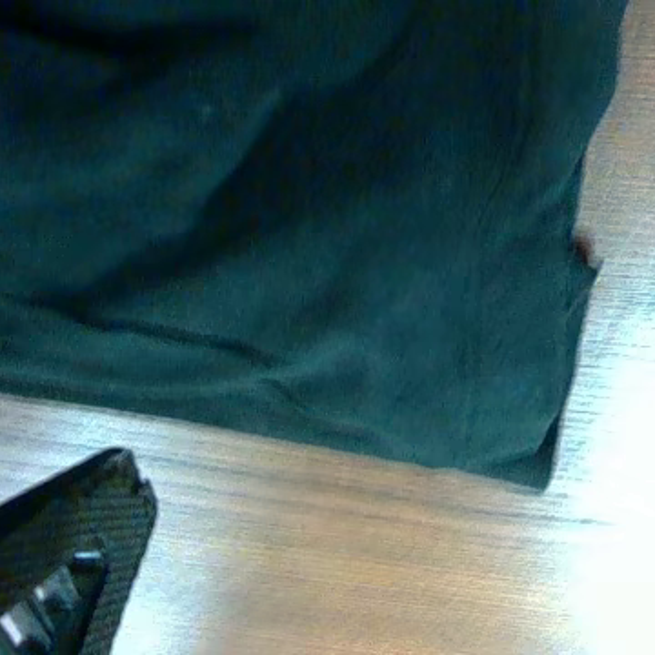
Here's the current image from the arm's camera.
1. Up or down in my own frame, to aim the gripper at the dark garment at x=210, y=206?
Up
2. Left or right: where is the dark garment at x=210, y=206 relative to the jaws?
Left
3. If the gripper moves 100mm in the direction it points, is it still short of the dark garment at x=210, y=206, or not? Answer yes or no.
No
